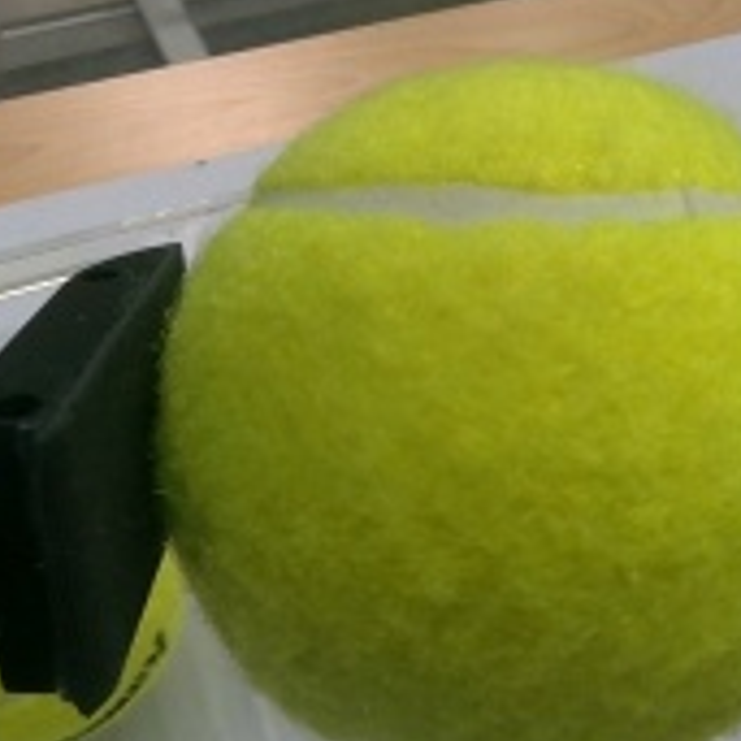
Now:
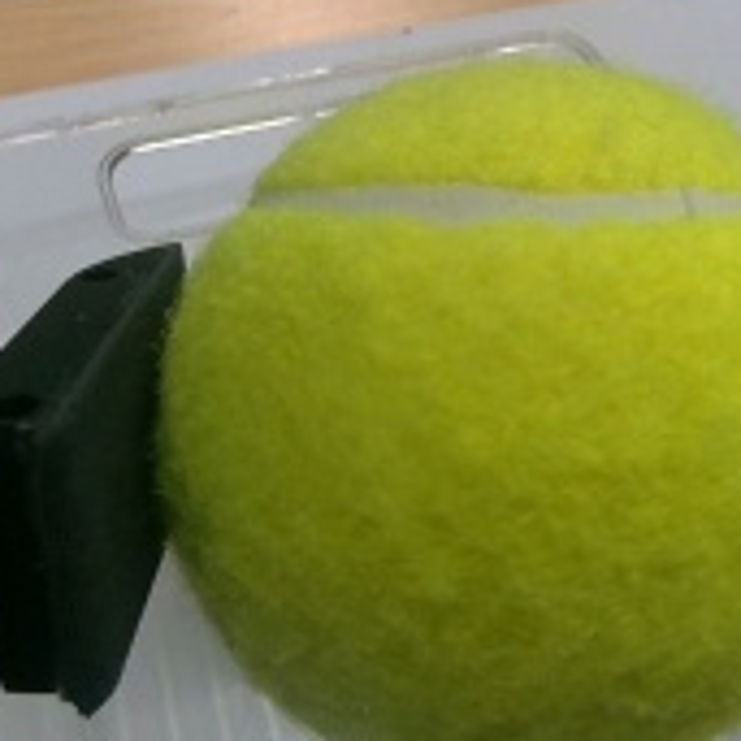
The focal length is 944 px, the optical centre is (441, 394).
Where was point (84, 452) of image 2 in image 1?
on the gripper
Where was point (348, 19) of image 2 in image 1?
[152, 150]
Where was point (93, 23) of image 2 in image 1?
out of view
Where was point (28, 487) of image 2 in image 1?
on the gripper
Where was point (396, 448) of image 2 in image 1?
moved
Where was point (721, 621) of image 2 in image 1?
on the gripper
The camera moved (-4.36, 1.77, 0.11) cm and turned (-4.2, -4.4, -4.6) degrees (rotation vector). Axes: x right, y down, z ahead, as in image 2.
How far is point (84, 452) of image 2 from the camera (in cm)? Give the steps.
Same point in image 1: it moves with the camera, so can't triangulate
Estimated depth ≈ 7.9 cm
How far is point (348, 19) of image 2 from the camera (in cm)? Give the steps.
Same point in image 1: (152, 150)
Lens distortion: small
With the camera's turn undone = (152, 150) rotated by (4.2, 4.4, 4.6) degrees = (247, 60)
Disparity in x = 247 − 348 = -101 px
Pixels from centre = 247 − 441 = -194 px
Depth = (focal length × move right − pixels from centre × move ahead) ÷ disparity = (944 × (-4.36) − (-194) × 0.11) ÷ (-101) = (-4115.84 − (-21.34)) ÷ (-101) = -4094.5 ÷ (-101) = 40.5 cm
